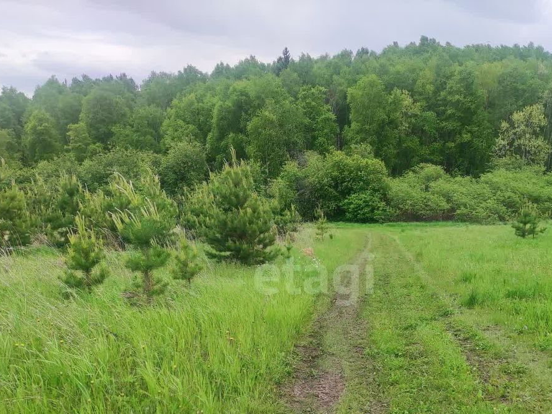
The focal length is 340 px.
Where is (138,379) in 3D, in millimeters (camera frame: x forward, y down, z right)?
(4529, 2200, -1720)

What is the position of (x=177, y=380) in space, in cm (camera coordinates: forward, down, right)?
(429, 213, -118)

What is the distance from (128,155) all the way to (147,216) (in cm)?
4667

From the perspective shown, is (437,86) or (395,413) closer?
(395,413)

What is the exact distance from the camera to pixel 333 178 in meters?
43.7

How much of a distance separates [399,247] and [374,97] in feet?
150

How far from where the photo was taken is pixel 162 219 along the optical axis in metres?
7.26

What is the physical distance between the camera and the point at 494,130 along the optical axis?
5610 centimetres

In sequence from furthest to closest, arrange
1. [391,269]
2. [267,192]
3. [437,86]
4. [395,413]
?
[437,86] > [267,192] > [391,269] > [395,413]

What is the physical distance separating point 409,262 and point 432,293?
458cm

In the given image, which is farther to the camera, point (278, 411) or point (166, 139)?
point (166, 139)

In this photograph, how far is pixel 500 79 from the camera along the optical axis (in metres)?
57.0

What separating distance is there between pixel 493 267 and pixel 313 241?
9.86 metres

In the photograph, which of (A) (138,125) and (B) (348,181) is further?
(A) (138,125)

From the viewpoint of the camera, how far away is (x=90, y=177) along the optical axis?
153 feet

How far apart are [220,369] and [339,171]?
40520mm

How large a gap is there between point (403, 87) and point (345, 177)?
111 feet

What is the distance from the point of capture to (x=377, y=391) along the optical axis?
174 inches

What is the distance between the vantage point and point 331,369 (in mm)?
5102

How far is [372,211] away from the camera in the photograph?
39518 millimetres

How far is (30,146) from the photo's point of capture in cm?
7474

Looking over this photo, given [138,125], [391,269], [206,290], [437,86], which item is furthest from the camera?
[138,125]

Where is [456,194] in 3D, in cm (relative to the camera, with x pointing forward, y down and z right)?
(3657, -144, 2082)
